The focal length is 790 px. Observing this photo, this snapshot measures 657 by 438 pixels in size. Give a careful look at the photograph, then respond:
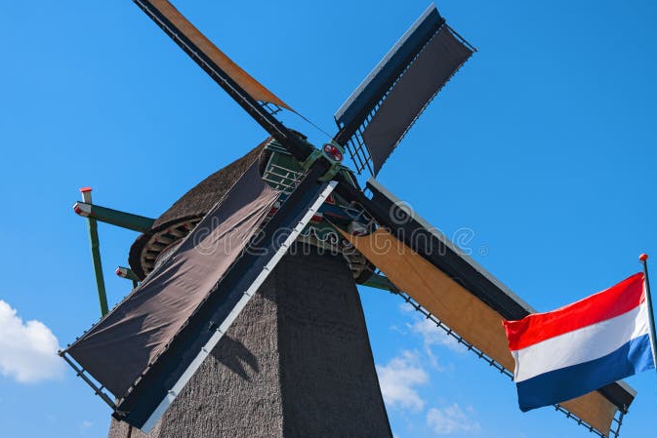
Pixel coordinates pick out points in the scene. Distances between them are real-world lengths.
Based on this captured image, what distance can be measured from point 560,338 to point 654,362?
1.58 m

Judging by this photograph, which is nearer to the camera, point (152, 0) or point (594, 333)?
point (594, 333)

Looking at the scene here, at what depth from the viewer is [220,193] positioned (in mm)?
12384

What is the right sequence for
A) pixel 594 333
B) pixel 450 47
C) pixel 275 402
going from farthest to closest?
pixel 450 47, pixel 275 402, pixel 594 333

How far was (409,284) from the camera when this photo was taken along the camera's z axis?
11809mm

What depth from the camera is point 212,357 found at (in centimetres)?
1088

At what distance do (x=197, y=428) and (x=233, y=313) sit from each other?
2.07 meters

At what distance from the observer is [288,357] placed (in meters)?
10.7

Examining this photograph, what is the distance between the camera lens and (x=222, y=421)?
1025 cm

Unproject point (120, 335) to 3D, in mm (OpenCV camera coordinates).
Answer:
(-2469, 1380, 9408)

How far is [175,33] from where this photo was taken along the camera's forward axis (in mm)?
11785

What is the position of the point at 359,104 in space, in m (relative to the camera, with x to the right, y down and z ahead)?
(0.51, -1.87, 12.95)

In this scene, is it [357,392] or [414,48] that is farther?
[414,48]

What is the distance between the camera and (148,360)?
9.08 metres

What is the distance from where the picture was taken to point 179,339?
919 centimetres

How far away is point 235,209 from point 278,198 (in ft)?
1.98

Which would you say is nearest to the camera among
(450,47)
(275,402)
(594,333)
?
(594,333)

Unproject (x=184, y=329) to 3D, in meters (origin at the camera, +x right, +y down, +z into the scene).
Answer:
(-1.69, 1.29, 9.24)

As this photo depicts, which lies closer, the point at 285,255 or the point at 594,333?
the point at 594,333

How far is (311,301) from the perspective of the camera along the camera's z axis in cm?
1166

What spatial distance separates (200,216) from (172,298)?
2.40m

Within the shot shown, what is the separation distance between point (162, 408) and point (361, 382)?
3680 millimetres

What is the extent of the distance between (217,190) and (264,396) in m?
3.67
